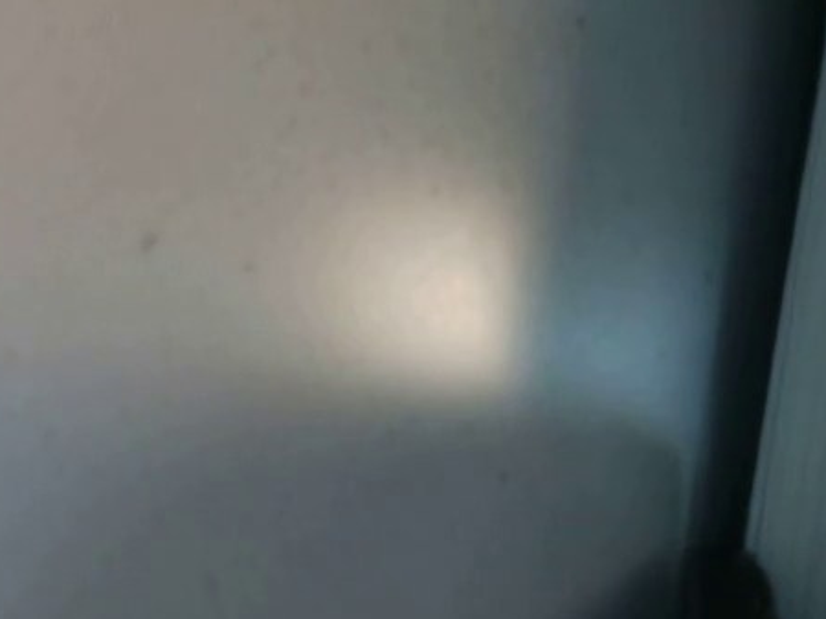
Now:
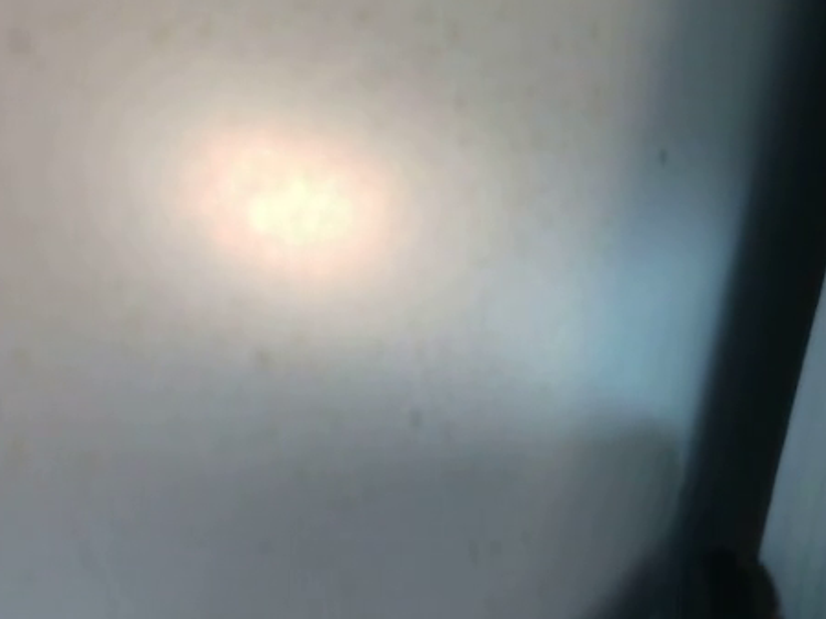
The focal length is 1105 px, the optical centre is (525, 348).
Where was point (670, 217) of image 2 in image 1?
[693, 322]
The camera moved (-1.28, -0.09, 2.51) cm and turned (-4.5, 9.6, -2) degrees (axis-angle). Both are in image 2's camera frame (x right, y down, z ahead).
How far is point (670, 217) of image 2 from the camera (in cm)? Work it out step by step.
Match in image 1: (693, 322)
Lens distortion: small
With the camera's turn undone = (693, 322) rotated by (4.5, -9.6, 2) degrees = (509, 238)
Parallax in x = 509 - 670 = -161 px
Pixels from centre = 509 - 525 = -16 px
Depth = (focal length * move right - pixels from centre * move ahead) / parallax = (1105 * (-1.28) - (-16) * 2.51) / (-161) = (-1414.4 - (-40.16)) / (-161) = -1374.24 / (-161) = 8.5 cm
